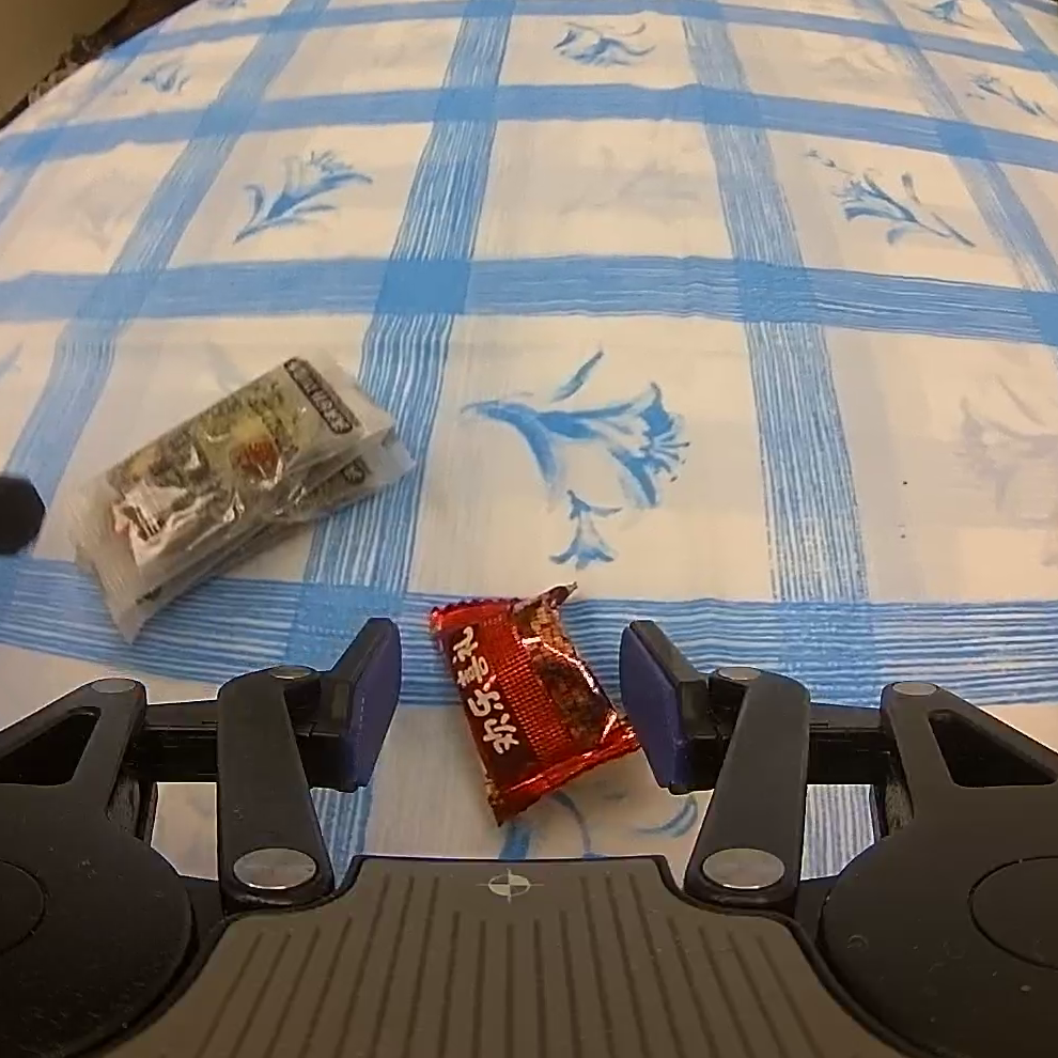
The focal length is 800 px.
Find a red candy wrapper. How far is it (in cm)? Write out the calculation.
Location: (542, 717)
Opposite edges: (467, 717), (590, 669)
Size in the image = √((590 - 467)² + (717 - 669)²) = 132 px
Real size ≈ 2.7 cm
Distance = focal length × real size / size in the image = 800 × 2.7 / 132 = 16.4 cm
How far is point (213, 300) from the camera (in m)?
0.254
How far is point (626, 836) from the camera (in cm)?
14.8
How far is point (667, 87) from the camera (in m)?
0.321
